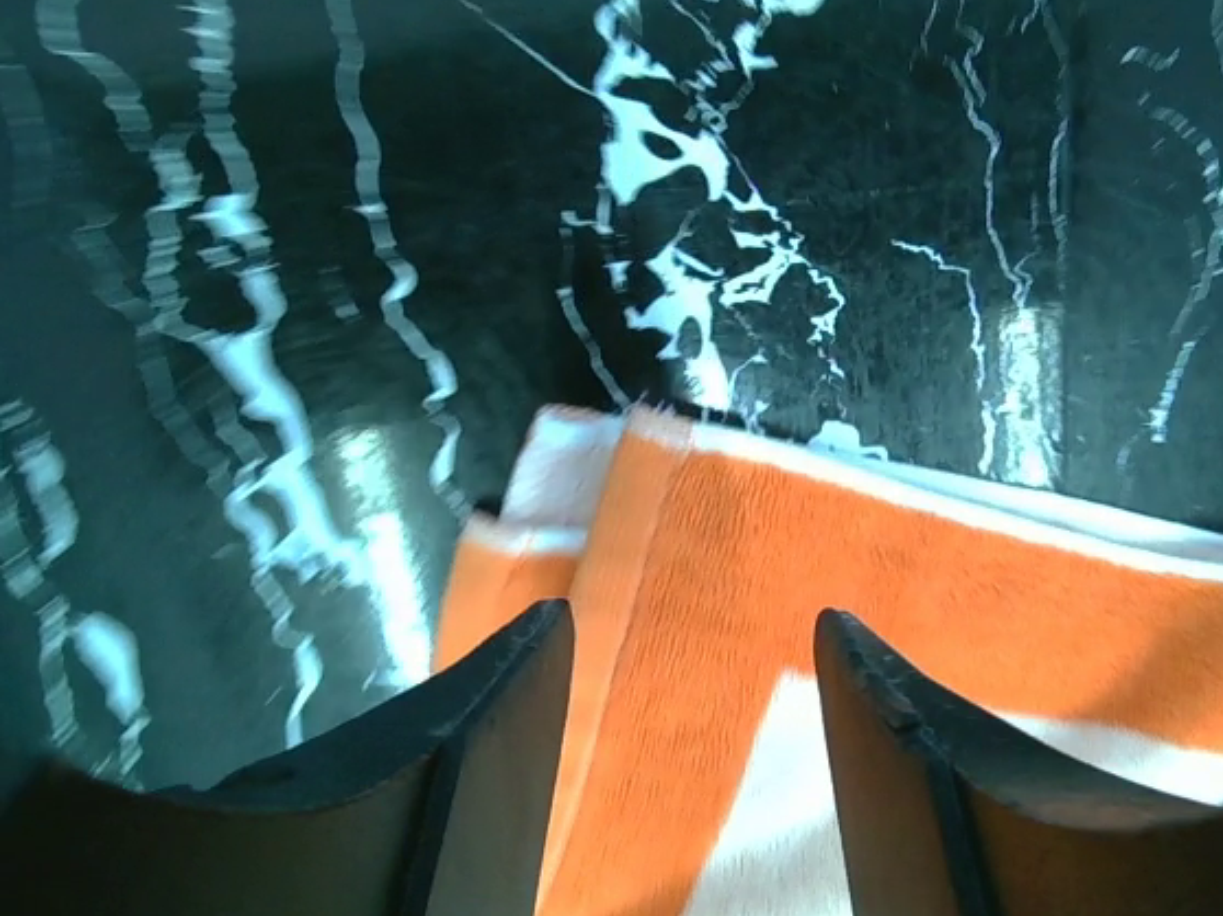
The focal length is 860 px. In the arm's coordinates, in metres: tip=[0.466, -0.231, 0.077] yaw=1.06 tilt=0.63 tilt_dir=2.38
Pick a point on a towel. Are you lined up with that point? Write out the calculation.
Towel: pixel (1210, 667)
Spot straight below the gripper: (658, 547)
Gap right in the picture ~ 0.146 m
Gap up in the picture ~ -0.037 m
Picture right, in the arm's axes = (cos(yaw), sin(yaw)) = (cos(1.06), sin(1.06)) = (0.489, 0.872)
Picture up, in the arm's axes = (-sin(yaw), cos(yaw)) = (-0.872, 0.489)
Move = gap right * picture right + gap up * picture up = 0.146 * (0.489, 0.872) + (-0.037) * (-0.872, 0.489) = (0.104, 0.109) m
Goal = tip + move = (0.466, -0.231) + (0.104, 0.109) = (0.570, -0.122) m
Length of the move = sqrt(0.104**2 + 0.109**2) = 0.151 m
Lined up (within 0.02 m)? 0.151 >= 0.02, so no
